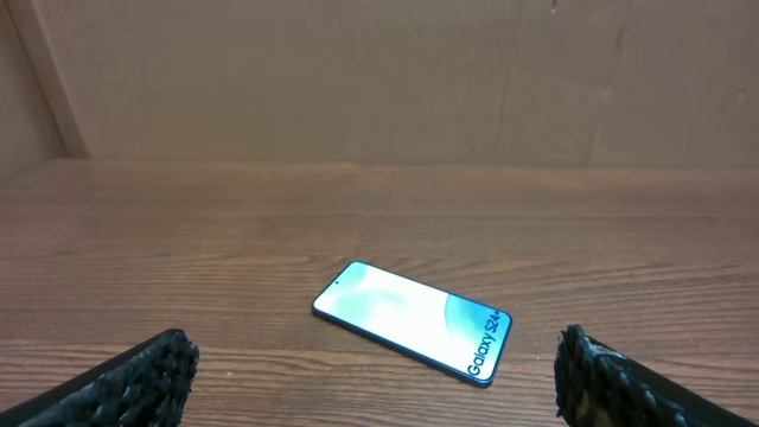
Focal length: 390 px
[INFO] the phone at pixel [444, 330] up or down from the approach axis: down
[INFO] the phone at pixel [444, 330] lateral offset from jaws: 5.1 centimeters to the right
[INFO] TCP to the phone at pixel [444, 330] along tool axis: 16.5 centimeters
